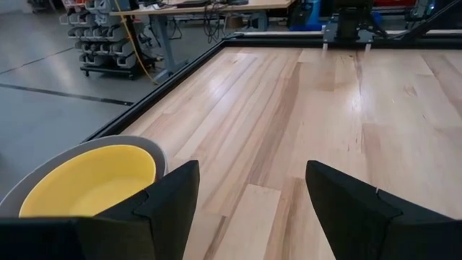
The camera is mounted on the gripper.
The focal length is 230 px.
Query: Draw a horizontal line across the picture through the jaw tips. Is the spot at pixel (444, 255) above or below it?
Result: Below
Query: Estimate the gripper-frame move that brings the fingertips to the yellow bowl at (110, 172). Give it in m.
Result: left by 0.161, then down by 0.088, then forward by 0.153
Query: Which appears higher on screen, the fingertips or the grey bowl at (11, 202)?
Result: The fingertips
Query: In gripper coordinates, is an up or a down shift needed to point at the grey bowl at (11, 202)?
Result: down
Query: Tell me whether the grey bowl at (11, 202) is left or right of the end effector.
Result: left
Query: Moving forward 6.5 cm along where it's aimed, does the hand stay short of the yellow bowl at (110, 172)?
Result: Yes
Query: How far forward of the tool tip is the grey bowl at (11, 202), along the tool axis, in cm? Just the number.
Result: 9.0
